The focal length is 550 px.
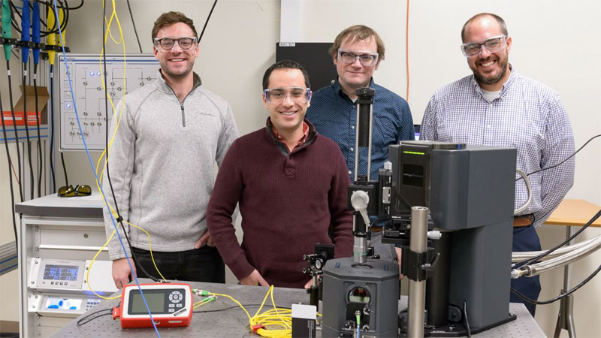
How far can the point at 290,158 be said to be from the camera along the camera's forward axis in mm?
2066

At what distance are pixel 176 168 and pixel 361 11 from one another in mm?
1703

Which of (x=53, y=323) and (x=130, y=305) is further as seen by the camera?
(x=53, y=323)

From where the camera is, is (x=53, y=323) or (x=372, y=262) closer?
(x=372, y=262)

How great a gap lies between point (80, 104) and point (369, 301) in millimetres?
2396

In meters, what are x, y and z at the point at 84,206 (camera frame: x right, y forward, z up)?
(-1.04, 2.66, -0.18)

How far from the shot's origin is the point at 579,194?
130 inches

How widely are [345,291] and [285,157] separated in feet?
2.93

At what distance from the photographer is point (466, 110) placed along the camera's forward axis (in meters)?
2.42

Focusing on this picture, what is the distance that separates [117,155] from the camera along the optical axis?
2.31m

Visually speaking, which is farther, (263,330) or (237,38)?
(237,38)

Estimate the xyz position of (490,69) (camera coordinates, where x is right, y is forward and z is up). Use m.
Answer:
(0.82, 2.37, 0.43)

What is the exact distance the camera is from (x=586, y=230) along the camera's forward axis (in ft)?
10.7

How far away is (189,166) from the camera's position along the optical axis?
7.61ft

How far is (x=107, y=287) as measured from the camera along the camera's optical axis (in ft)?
8.86

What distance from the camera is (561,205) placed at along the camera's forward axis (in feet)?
10.1

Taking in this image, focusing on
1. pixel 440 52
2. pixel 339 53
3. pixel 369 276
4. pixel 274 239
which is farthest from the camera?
pixel 440 52

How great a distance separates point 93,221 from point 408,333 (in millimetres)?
1895

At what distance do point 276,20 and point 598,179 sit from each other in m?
2.18

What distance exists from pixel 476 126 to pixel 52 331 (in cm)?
226

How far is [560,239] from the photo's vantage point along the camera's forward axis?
327 centimetres

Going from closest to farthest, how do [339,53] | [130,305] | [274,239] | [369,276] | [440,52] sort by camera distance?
1. [369,276]
2. [130,305]
3. [274,239]
4. [339,53]
5. [440,52]

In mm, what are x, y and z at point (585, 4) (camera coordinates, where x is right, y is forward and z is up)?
(1665, 3221, 963)
